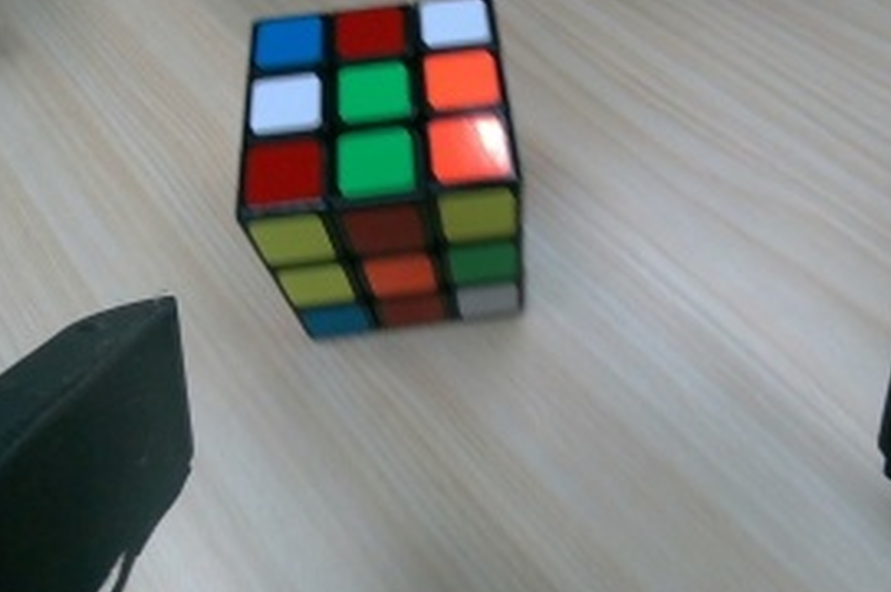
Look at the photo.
the cube breadth: 54 millimetres
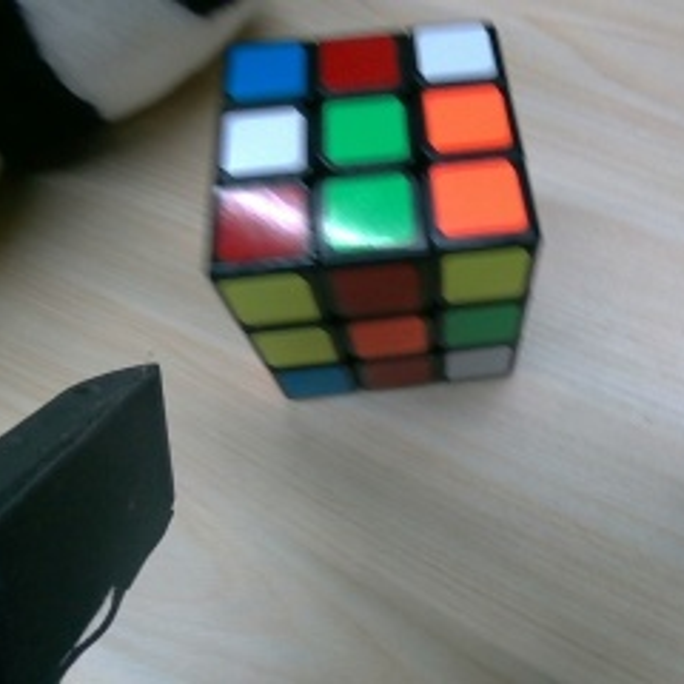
the scrambled colour cube breadth: 55 millimetres
